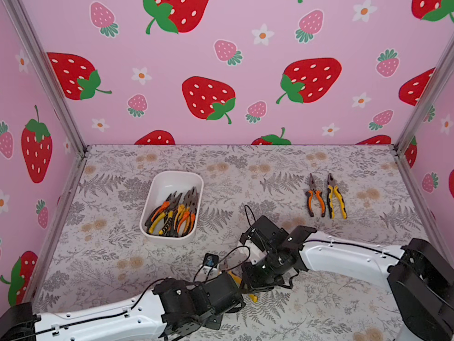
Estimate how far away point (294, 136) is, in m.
1.244
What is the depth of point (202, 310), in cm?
58.8
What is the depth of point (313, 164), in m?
1.191
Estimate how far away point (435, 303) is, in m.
0.467
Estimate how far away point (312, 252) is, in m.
0.611
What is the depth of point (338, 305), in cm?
87.3
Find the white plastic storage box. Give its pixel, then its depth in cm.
(163, 184), 107.9 cm
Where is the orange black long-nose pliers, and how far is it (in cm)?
(313, 191), 109.4 cm
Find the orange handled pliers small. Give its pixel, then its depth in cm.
(190, 214), 101.0 cm
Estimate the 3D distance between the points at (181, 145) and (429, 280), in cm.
90.9
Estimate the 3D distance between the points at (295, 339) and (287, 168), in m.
0.558
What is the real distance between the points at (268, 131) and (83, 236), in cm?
71.2
